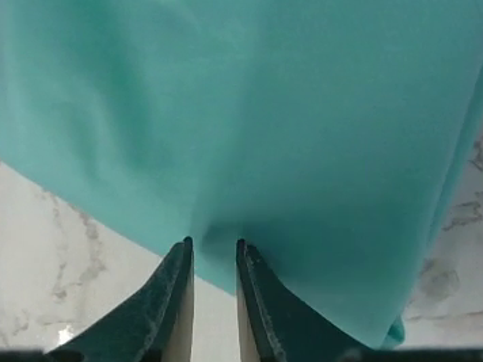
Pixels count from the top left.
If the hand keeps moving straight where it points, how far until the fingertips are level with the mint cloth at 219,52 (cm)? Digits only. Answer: 4.6
